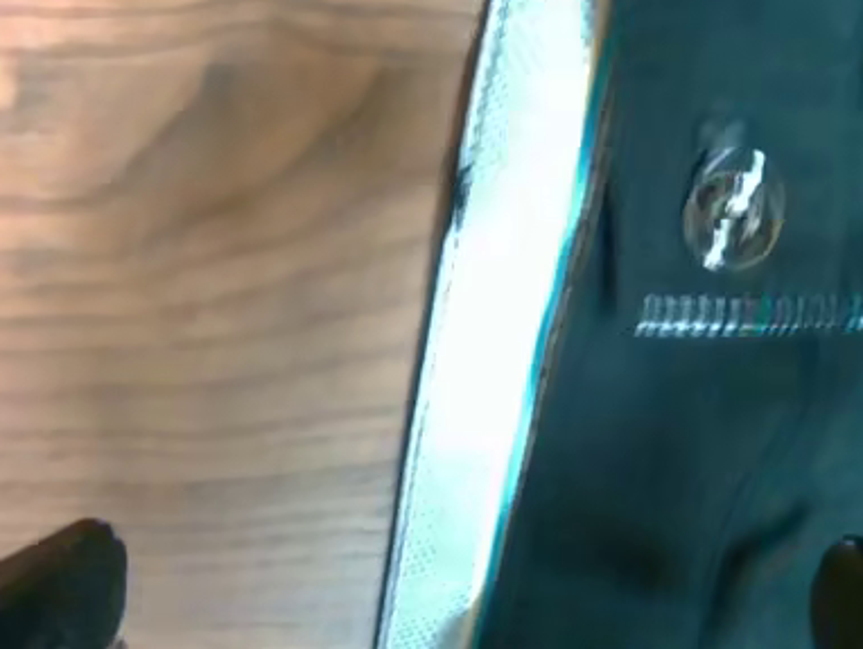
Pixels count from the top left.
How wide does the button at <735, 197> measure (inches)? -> Just about 0.7 in.
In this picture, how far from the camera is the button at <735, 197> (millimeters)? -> I'd say 135 mm.
